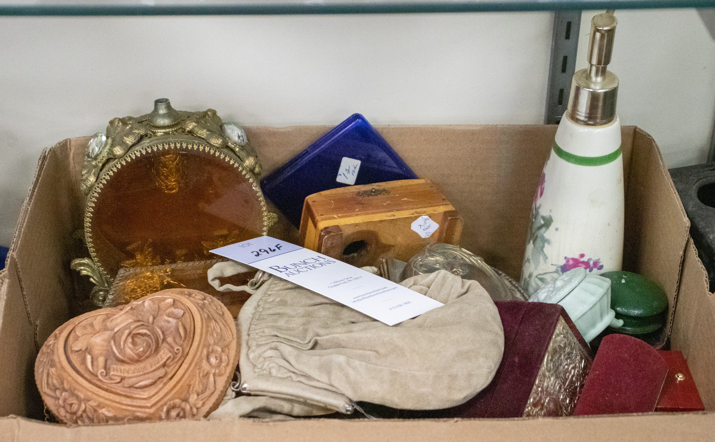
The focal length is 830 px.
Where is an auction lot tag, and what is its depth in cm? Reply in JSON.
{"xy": [331, 279], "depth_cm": 60.3}
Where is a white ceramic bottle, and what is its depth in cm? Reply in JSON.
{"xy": [581, 178], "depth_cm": 62.2}
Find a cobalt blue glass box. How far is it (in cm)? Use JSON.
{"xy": [334, 166], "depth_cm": 72.7}
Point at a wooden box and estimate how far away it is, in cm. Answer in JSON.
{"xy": [377, 221], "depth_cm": 66.6}
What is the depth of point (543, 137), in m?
0.722
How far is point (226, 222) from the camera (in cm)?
69.3
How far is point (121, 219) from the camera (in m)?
0.673
